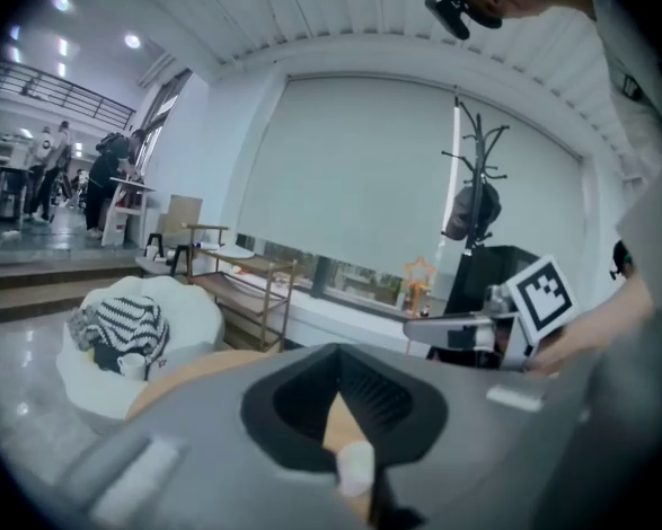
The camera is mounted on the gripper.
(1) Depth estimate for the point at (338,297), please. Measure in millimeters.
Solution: 1392 mm from the camera.
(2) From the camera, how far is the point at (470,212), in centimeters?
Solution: The camera is 61.5 cm from the point at (470,212).
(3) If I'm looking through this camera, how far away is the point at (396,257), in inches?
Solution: It's 45.9 in away.
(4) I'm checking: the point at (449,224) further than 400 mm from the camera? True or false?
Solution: true
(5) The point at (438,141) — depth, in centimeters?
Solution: About 100.7 cm from the camera.
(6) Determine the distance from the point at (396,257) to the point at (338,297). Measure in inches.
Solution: Roughly 22.0 in in a straight line.
